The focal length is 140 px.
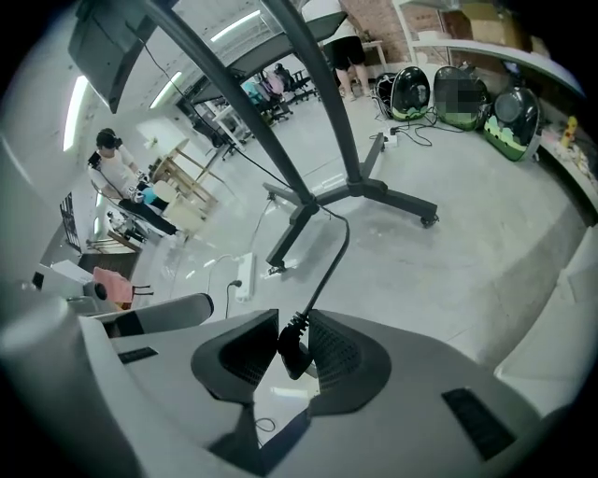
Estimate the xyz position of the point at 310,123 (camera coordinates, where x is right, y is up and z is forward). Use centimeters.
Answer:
(20.0, 147.2, 146.6)

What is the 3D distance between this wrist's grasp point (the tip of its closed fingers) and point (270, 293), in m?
0.503

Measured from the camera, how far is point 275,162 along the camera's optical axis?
0.400 meters

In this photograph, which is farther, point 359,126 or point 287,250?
point 359,126

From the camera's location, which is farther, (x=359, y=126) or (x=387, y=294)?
(x=359, y=126)

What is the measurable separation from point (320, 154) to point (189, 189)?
147.3 cm

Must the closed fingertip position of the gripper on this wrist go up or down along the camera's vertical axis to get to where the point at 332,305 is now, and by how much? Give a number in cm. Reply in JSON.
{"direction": "down", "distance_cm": 16.3}

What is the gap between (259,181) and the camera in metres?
1.187

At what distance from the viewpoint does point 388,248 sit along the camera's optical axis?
1.413 ft

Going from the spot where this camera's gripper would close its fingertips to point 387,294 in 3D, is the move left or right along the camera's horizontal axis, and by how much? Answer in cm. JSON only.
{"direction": "right", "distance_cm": 28.9}

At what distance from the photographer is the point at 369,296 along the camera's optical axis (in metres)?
0.393

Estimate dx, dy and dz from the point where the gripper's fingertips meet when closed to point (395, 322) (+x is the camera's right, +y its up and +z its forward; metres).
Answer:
(0.297, -0.182, 0.214)

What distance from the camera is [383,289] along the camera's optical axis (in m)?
0.381

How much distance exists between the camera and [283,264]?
552 millimetres

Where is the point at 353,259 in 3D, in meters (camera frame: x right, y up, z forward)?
(0.209, -0.065, 0.475)

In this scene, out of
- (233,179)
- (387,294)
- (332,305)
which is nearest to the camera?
(387,294)

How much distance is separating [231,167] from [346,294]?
2.464 m

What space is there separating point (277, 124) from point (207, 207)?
2.153 metres

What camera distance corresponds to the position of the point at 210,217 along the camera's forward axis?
52.97 inches

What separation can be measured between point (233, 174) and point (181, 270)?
1.391 m

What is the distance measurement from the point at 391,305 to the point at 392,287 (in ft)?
0.188

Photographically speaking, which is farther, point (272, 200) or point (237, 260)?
point (272, 200)

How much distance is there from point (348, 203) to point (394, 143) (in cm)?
53.2

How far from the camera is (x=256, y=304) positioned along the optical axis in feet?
1.885

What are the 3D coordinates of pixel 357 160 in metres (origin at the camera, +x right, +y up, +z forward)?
(0.198, 0.256, 0.389)

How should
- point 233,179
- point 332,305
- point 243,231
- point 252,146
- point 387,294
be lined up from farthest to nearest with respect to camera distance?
1. point 252,146
2. point 233,179
3. point 243,231
4. point 332,305
5. point 387,294

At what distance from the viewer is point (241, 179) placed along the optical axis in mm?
1458
